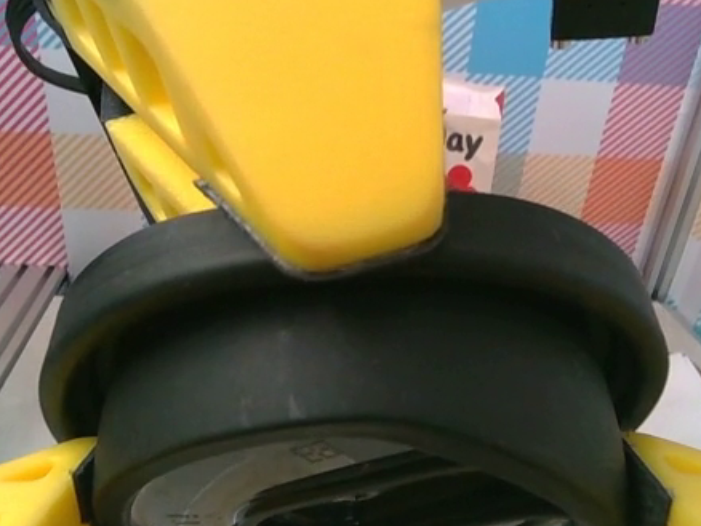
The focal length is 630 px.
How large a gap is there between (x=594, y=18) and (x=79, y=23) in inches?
3.99

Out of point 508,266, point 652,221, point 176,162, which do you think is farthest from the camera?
point 652,221

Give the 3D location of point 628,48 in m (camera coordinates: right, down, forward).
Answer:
(0.305, -0.235, 0.677)

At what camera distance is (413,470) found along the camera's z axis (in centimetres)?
7.6

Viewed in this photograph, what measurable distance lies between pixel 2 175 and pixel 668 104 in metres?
0.75

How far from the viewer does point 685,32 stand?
2.214 feet

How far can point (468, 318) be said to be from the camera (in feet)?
0.21

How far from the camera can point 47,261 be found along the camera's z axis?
72.2 cm

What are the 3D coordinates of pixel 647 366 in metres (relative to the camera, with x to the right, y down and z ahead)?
(0.035, 0.012, 0.075)

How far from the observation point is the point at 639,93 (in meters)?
0.70

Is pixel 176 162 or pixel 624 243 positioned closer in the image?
pixel 176 162

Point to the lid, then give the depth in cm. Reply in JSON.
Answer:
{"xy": [357, 378], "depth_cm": 5.9}

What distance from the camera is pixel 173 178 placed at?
8.5 centimetres

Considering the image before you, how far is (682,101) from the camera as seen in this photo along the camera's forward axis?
28.16 inches

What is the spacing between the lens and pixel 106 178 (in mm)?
678

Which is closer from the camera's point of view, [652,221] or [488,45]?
[488,45]

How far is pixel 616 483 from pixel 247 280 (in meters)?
0.05

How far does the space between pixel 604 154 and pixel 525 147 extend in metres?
0.10
